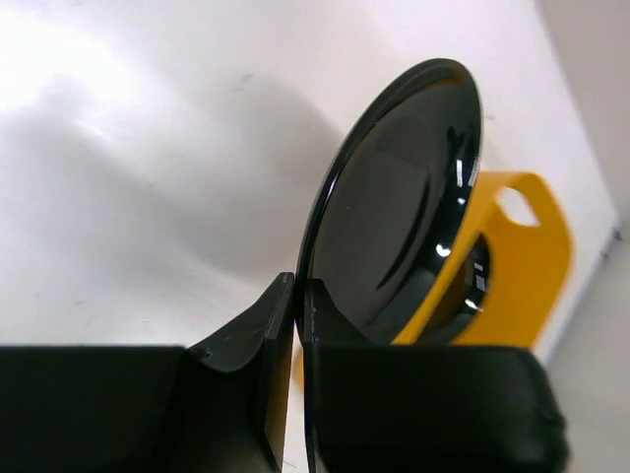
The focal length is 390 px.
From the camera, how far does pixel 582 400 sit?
778mm

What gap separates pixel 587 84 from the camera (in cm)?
52.7

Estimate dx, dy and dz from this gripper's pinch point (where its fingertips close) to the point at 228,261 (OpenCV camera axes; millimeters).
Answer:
(-66, 1, 175)

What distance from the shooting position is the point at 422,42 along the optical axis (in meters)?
0.379

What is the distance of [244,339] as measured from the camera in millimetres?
84

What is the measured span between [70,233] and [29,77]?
95mm

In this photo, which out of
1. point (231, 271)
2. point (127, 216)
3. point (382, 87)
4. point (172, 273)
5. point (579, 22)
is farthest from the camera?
point (579, 22)

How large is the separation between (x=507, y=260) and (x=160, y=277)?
402 mm

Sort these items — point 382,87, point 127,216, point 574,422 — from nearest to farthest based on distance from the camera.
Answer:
1. point 127,216
2. point 382,87
3. point 574,422

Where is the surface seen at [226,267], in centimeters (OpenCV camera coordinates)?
(-7.4, 2.3, 32.4)

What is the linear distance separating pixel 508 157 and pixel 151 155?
446 mm

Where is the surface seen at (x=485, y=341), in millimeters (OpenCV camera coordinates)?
(205, 121, 461)

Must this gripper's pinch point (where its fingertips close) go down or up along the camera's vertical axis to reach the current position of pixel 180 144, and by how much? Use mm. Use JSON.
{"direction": "up", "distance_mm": 86}

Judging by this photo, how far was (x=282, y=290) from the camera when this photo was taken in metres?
0.124

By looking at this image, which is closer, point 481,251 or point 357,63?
point 357,63

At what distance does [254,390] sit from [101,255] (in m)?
0.255

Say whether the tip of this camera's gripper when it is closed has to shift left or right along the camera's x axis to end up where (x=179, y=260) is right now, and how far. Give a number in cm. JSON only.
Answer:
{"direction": "left", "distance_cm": 9.9}

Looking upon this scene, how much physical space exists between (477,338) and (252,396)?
474mm

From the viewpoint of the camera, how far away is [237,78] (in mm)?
289

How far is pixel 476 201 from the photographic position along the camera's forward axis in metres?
0.322

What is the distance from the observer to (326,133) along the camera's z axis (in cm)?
34.3

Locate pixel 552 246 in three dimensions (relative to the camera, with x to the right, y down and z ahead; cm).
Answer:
(26.9, 0.8, 43.3)

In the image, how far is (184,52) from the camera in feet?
0.867

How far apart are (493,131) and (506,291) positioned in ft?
0.648

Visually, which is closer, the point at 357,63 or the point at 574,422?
the point at 357,63

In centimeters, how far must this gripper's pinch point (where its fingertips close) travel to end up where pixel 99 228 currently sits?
18.3

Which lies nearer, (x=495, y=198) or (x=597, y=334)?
(x=495, y=198)
